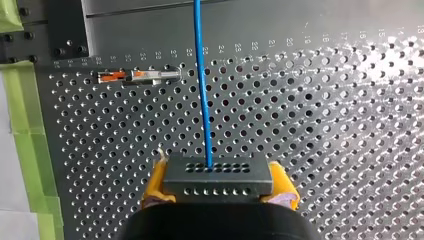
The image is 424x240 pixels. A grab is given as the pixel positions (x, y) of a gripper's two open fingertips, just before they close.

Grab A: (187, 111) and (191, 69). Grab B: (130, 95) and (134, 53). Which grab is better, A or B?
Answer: B

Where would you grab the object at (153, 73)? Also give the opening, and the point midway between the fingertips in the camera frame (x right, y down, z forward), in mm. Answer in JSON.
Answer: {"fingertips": [[134, 55], [134, 93]], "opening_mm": 31, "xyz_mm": [-65, -45, 249]}

